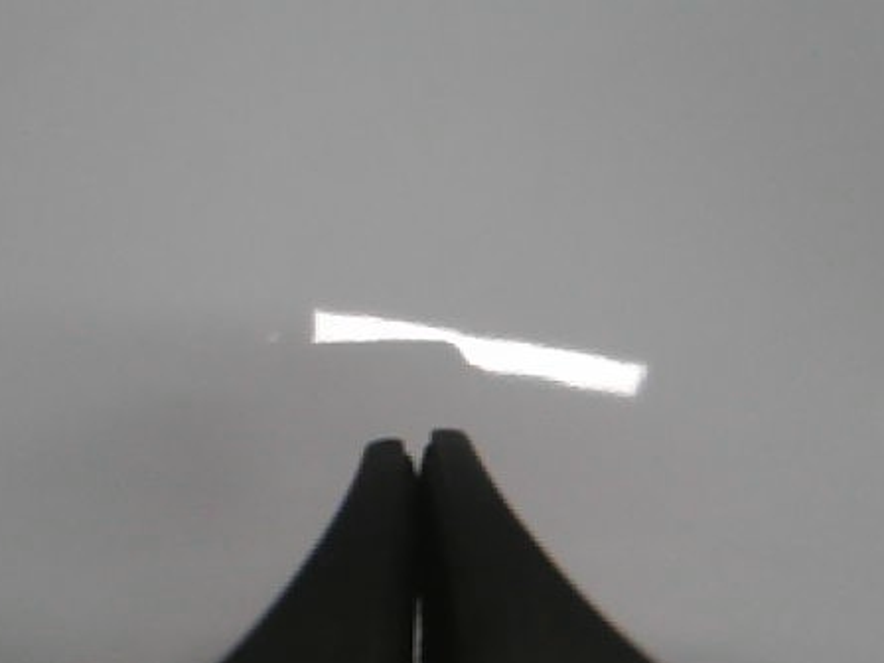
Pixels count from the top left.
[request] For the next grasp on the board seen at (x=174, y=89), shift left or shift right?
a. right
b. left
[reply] b
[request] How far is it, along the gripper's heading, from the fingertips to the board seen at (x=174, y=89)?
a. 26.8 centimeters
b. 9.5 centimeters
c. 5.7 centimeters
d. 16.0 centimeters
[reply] b
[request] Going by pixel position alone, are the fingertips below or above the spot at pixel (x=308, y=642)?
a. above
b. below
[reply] a
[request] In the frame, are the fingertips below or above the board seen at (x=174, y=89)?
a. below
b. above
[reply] a
